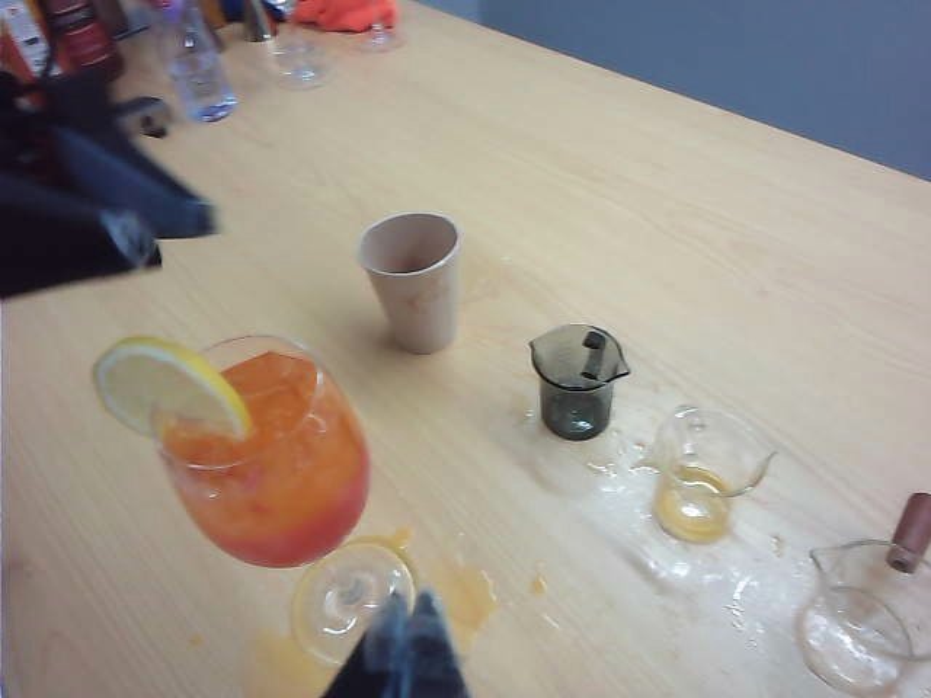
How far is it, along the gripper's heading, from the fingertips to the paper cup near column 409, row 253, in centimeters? about 41.3 cm
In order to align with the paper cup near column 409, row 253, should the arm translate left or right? left
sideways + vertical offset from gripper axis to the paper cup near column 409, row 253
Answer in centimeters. left 5.0 cm, then down 12.5 cm
